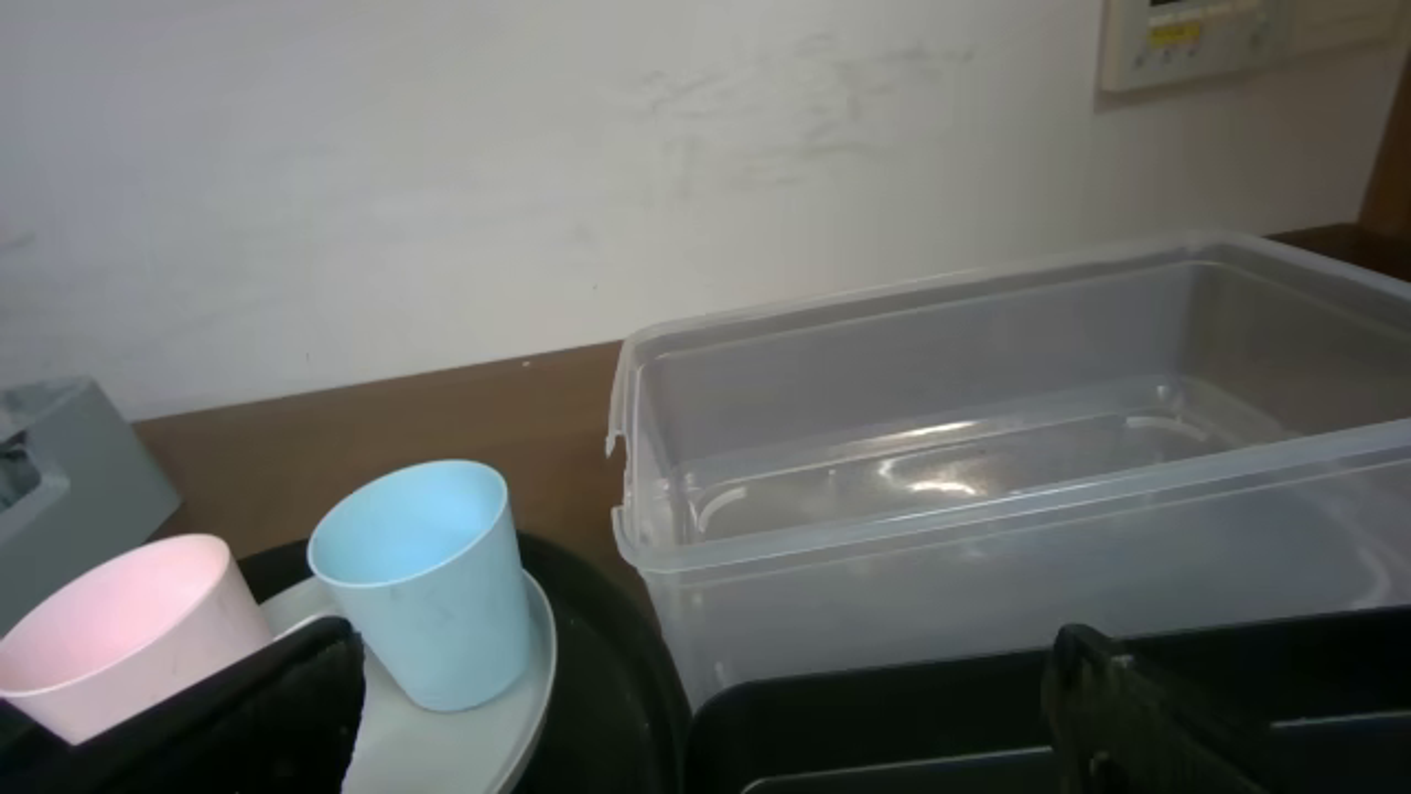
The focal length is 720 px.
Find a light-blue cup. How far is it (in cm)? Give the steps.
Pixel: (413, 550)
Opposite edges: (376, 481), (517, 676)
Size in pixels = √((517 - 376)² + (676 - 481)²) = 241 px
True size ≈ 10.3 cm
Distance = focal length · true size / size in pixels = 720 · 10.3 / 241 = 30.8 cm
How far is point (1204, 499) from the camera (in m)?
0.22
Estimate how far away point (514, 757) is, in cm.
26.6
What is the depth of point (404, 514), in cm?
31.1
